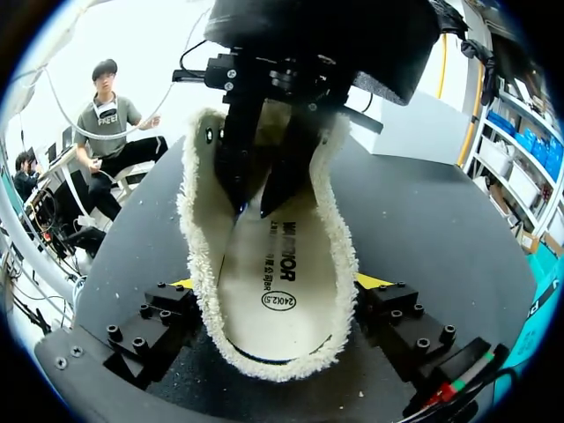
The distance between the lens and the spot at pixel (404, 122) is 247mm.
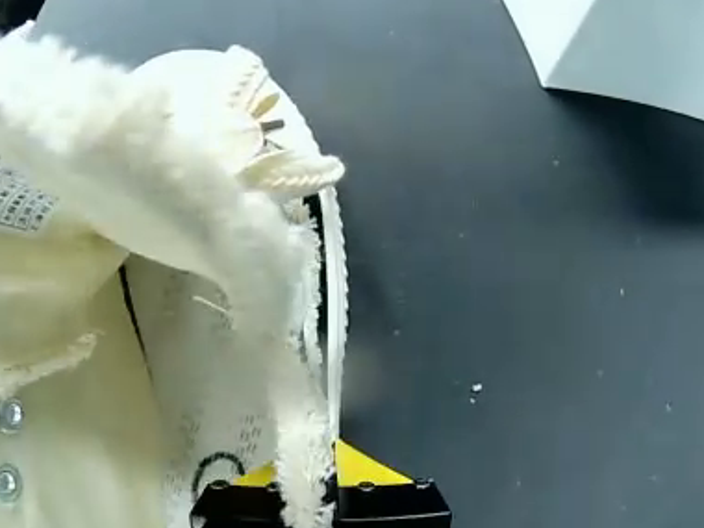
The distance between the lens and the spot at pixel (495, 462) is 144mm.
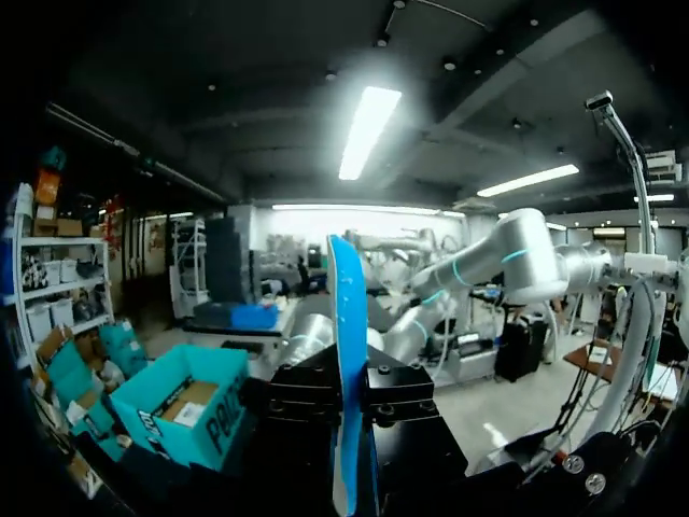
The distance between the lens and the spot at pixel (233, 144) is 3067mm.
